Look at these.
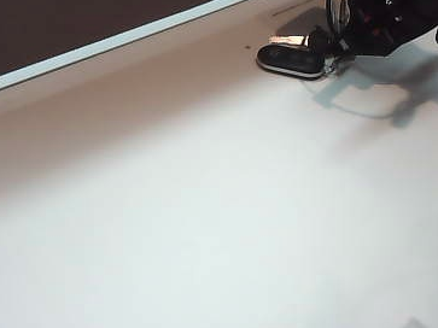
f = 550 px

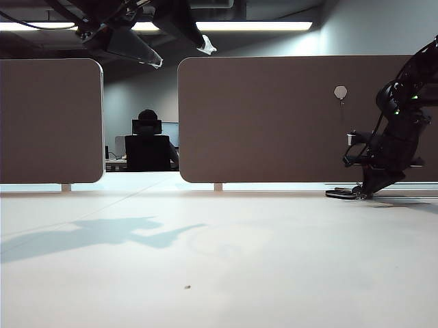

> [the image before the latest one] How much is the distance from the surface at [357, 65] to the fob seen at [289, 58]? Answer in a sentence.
The actual distance between the surface at [357, 65] and the fob seen at [289, 58] is close to 7.2 cm.
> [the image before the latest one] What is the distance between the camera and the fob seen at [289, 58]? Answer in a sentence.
The camera is separated from the fob seen at [289, 58] by 54.0 cm.
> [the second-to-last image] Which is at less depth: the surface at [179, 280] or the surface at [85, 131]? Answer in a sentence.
For the surface at [179, 280] versus the surface at [85, 131], closer to the camera is the surface at [179, 280].
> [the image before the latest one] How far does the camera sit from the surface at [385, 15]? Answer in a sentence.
The picture puts the surface at [385, 15] at a depth of 45.8 cm.
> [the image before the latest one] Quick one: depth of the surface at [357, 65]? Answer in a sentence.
The range from the camera to the surface at [357, 65] is 55.2 cm.
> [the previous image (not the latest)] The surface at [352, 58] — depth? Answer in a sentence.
The depth at the surface at [352, 58] is 55.5 cm.
